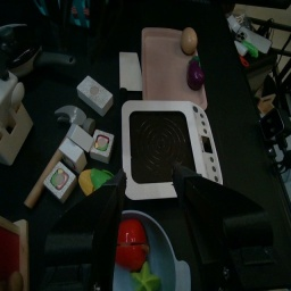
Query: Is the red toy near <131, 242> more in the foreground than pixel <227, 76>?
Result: Yep
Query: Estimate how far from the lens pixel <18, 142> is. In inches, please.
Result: 12.6 in
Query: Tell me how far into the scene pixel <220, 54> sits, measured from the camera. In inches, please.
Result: 19.2 in
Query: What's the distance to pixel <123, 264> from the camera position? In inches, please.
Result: 9.4 in
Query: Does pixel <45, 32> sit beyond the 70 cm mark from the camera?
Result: Nope
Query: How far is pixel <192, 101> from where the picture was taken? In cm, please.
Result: 41.1 cm
